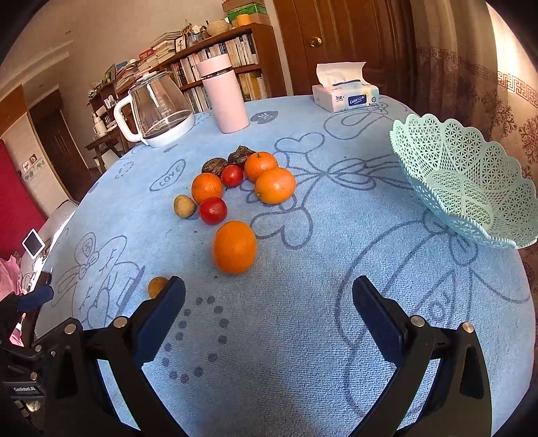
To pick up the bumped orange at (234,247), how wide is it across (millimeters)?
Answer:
approximately 35 millimeters
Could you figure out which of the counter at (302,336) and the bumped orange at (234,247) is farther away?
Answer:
the bumped orange
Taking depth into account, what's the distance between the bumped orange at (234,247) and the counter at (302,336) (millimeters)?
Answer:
approximately 81 millimeters
